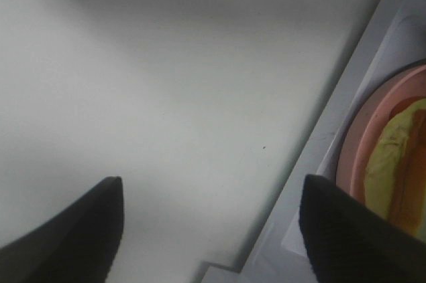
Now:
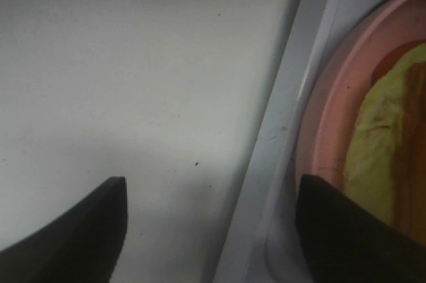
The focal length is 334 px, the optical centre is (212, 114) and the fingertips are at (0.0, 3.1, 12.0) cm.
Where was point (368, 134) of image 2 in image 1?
[385, 146]
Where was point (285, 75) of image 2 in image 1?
[336, 99]
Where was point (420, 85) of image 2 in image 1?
[421, 122]
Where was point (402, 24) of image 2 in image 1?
[415, 84]
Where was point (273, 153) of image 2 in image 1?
[322, 148]
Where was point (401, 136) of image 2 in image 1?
[404, 152]
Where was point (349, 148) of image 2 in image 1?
[372, 153]
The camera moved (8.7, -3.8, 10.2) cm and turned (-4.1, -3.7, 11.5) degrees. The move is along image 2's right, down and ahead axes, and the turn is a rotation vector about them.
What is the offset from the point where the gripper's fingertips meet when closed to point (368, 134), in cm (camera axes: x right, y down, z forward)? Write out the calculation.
Same point in image 1: (385, 146)
Lens distortion: small
Corrected for the turn = (385, 146) rotated by (4.1, 3.7, -11.5) degrees = (414, 84)
Disparity in y = 84 - 134 = -50 px
Pixels from centre = 84 - 114 = -30 px
Depth = (focal length * move down - pixels from centre * move ahead) / disparity = (334 * (-3.8) - (-30) * 10.2) / (-50) = (-1269.2 - (-306)) / (-50) = -963.2 / (-50) = 19.3 cm
Right of the camera = (x - centre x) * depth / focal length = (368 - 212) * 19.3 / 334 = 9.0 cm
Down from the camera = (y - centre y) * depth / focal length = (134 - 114) * 19.3 / 334 = 1.2 cm
Offset = (right, down, depth) - fingertips = (9.0, 1.2, 19.3) - (0.0, 3.1, 12.0) = (9.0, -1.9, 7.3) cm
Would closing now pinch that exact spot? no
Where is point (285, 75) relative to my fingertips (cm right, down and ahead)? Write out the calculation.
Same point in image 1: (336, 99)
Lens distortion: small
Corrected for the turn = (336, 99) rotated by (4.1, 3.7, -11.5) degrees = (354, 47)
Disparity in x = 354 - 285 = 69 px
Pixels from centre = 354 - 212 = 142 px
Depth = (focal length * move right - pixels from centre * move ahead) / disparity = (334 * 8.7 - 142 * 10.2) / 69 = (2905.8 - 1448.4) / 69 = 1457.4 / 69 = 21.1 cm
Right of the camera = (x - centre x) * depth / focal length = (285 - 212) * 21.1 / 334 = 4.6 cm
Down from the camera = (y - centre y) * depth / focal length = (75 - 114) * 21.1 / 334 = -2.5 cm
Offset = (right, down, depth) - fingertips = (4.6, -2.5, 21.1) - (0.0, 3.1, 12.0) = (4.6, -5.6, 9.1) cm
Would closing now pinch that exact spot? no
